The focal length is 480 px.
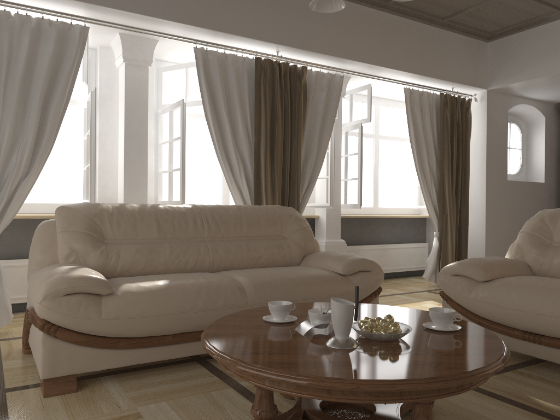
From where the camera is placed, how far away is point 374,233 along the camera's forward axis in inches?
237

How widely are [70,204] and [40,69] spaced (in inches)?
43.3

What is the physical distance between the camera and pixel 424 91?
17.8 feet

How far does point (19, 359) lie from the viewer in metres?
2.76

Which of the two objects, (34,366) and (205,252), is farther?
(205,252)

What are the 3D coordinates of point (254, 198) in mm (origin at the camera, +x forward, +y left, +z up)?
(4239, 227, 98)

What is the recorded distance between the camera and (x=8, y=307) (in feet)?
10.9

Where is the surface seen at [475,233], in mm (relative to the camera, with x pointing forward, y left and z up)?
(5848, -2358, -280)

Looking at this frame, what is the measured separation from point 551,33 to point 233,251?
4226 millimetres

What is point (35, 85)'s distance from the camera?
3.41 metres

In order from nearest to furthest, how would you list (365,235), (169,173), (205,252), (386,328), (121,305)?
(386,328), (121,305), (205,252), (169,173), (365,235)

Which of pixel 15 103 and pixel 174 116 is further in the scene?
pixel 174 116

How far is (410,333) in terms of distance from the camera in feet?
6.21

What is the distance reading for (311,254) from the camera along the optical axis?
3.55m

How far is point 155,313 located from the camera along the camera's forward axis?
7.99 ft

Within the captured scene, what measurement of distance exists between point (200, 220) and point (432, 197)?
10.5 feet

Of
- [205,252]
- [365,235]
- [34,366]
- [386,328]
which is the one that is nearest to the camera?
[386,328]

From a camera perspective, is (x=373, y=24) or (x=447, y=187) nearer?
(x=373, y=24)

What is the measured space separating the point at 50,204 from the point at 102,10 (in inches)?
67.3

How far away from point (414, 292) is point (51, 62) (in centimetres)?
395

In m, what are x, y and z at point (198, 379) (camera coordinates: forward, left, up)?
(2.46, 0.41, -0.86)

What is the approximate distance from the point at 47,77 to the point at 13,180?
0.76 metres

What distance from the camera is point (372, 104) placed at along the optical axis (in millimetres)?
6154
